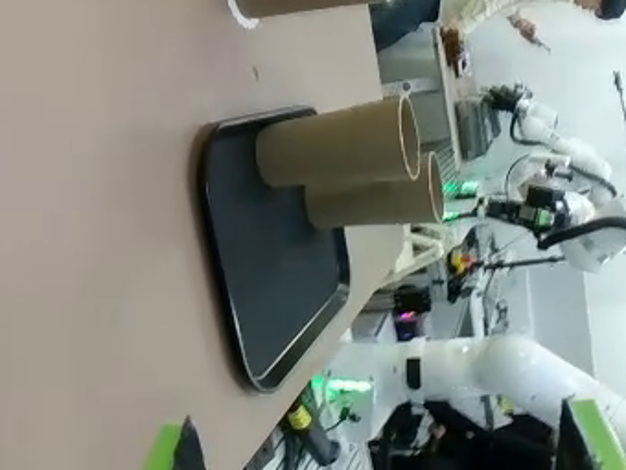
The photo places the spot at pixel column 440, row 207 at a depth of 31.4 inches.
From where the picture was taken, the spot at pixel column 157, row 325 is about 19.8 inches away.
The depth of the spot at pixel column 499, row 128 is 112.3 inches.
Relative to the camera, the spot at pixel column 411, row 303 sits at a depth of 105.6 inches.
